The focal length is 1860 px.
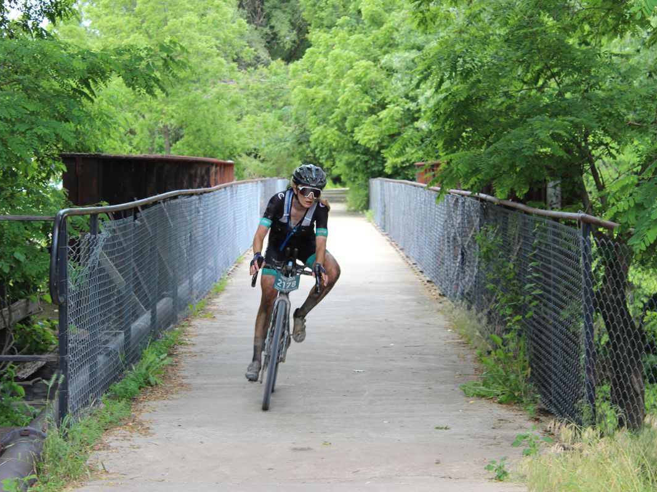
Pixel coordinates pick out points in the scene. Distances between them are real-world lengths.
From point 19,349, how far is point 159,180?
6.86 meters

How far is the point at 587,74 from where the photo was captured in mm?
16470

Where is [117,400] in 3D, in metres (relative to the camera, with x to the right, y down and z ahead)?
(-1.66, 1.21, 14.56)

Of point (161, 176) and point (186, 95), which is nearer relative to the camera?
point (161, 176)

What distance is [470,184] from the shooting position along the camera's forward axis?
16.9 metres

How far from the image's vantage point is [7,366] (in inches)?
737

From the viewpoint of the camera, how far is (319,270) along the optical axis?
1463cm

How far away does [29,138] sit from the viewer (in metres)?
15.4

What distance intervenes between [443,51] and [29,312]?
21.5ft

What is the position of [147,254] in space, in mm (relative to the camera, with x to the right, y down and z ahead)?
(-1814, 89, 18606)

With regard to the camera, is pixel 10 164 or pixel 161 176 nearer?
pixel 10 164

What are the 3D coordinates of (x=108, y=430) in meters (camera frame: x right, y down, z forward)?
(-1.54, 1.30, 13.05)

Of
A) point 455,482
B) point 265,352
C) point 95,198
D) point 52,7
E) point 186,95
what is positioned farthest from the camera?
point 186,95

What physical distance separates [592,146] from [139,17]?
5239cm

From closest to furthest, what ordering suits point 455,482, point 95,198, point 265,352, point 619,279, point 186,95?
point 455,482
point 619,279
point 265,352
point 95,198
point 186,95

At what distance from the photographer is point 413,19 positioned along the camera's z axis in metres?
20.8

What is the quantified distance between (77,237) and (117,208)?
1.71m

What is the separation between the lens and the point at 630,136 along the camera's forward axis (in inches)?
611

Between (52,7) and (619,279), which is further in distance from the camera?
(52,7)

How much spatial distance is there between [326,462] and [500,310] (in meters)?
6.20

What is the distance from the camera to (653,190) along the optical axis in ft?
38.9

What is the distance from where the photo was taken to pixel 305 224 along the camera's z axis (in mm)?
14994

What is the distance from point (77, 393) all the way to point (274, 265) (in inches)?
109
